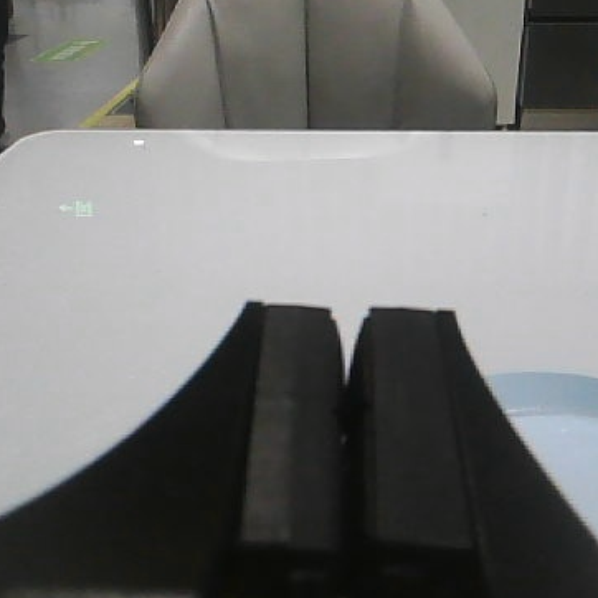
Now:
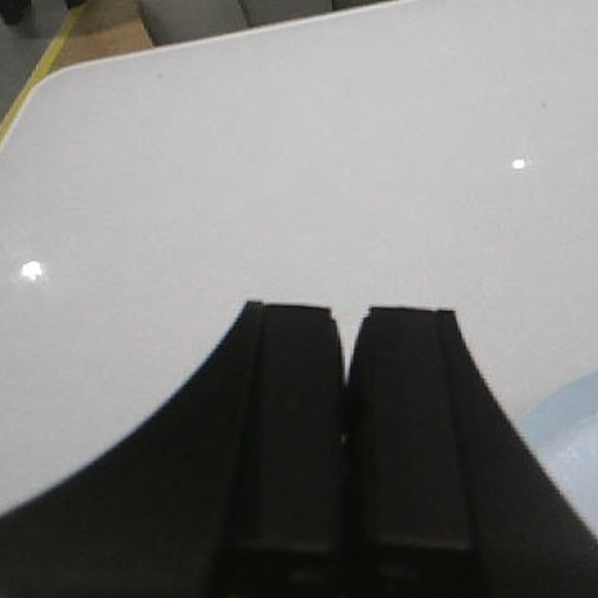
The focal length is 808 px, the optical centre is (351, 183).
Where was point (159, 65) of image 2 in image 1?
[146, 140]
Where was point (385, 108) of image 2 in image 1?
[346, 197]
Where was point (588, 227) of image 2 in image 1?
[514, 296]
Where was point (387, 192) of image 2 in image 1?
[337, 251]
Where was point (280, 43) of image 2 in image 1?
[259, 144]
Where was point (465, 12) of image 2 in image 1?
[428, 148]
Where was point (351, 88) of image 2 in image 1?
[318, 181]
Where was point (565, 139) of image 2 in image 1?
[503, 238]
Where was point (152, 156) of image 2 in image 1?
[123, 200]
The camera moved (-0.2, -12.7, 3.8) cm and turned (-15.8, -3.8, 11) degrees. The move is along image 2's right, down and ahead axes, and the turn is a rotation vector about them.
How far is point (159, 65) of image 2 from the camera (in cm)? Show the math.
Same point in image 1: (146, 140)
Lens distortion: small
With the camera's turn undone = (146, 140) rotated by (15.8, 3.8, -11) degrees = (167, -52)
Disparity in y = -52 − 65 = -117 px
Pixels from centre = -52 − 183 = -235 px
Depth = (focal length × move down − pixels from centre × move ahead) / disparity = (808 × (-12.7) − (-235) × 3.8) / (-117) = (-10261.6 − (-893)) / (-117) = -9368.6 / (-117) = 80.1 cm
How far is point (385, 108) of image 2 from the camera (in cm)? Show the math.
Same point in image 1: (346, 197)
Lens distortion: small
With the camera's turn undone = (346, 197) rotated by (15.8, 3.8, -11) degrees = (381, -34)
Disparity in y = -34 − 108 = -142 px
Pixels from centre = -34 − 183 = -217 px
Depth = (focal length × move down − pixels from centre × move ahead) / disparity = (808 × (-12.7) − (-217) × 3.8) / (-142) = (-10261.6 − (-824.6)) / (-142) = -9437 / (-142) = 66.5 cm
